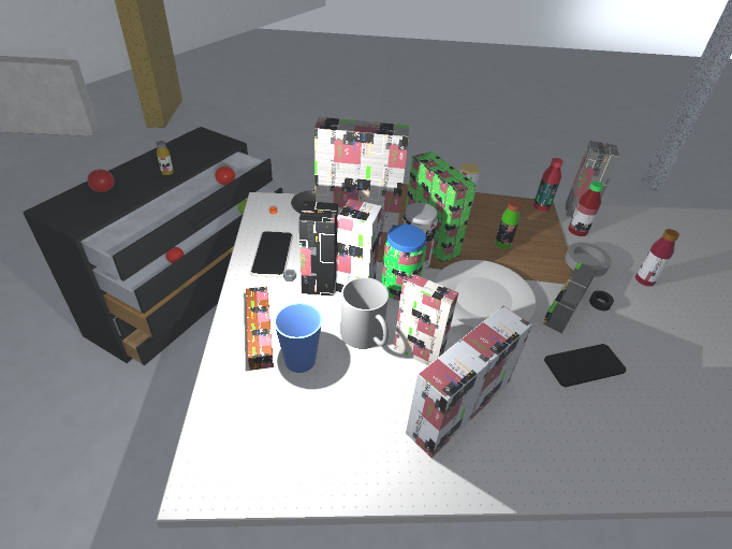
So how much further back is the phone located at (272, 255) than the jar located at (403, 257), then? No need to be exact. Write numbers in words. seventeen centimetres
Distance of the phone located at (272, 255) relative to the bottle located at (549, 185)? No need to be exact. Write numbers in words. seventy-six centimetres
Is the bottle located at (549, 185) in excess of 240 centimetres from the lens? no
Check whether the distance from the camera to pixel (603, 347) is below 50 centimetres. no
Say how far pixel (603, 347) is from the jar located at (403, 257). No need to be exact. Write numbers in words. forty-five centimetres
How far is pixel (308, 345) from pixel (511, 222)? No need to be exact. Write numbers in words. sixty-one centimetres
